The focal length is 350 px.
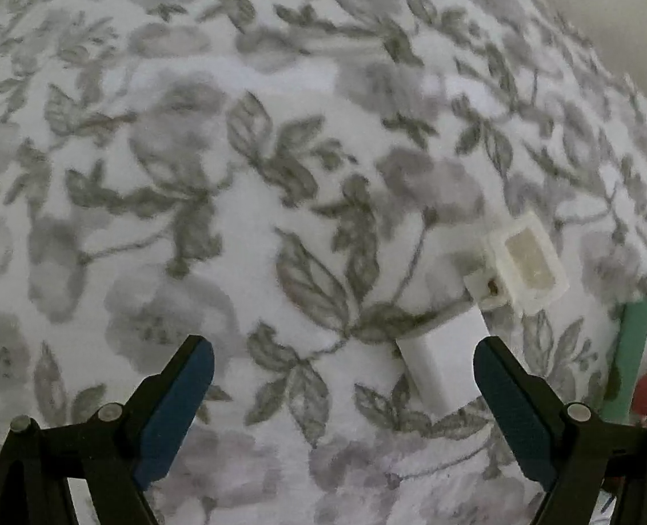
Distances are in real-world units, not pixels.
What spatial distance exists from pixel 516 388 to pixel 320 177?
0.143m

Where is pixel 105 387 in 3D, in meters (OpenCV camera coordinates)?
(-0.115, 0.067, 0.151)

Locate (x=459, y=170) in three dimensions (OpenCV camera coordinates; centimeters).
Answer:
(8.2, -5.5, 19.7)

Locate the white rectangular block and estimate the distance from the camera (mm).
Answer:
[442, 360], 149 mm

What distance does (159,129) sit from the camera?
180 millimetres

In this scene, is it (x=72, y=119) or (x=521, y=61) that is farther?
(x=521, y=61)

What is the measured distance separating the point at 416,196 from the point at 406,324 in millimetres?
72

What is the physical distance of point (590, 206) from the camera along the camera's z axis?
0.200 metres

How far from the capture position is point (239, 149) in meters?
0.183

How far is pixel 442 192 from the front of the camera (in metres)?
0.193

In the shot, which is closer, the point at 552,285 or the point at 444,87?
the point at 552,285

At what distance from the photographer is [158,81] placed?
18.4 centimetres

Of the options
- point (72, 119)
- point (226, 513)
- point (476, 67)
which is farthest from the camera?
point (476, 67)

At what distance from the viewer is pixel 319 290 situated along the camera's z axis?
6.84 inches

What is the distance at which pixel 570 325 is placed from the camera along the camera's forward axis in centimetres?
18.7

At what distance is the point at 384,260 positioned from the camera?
0.593 feet

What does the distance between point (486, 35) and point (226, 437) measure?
34.3 centimetres

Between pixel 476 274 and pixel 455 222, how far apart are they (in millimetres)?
32
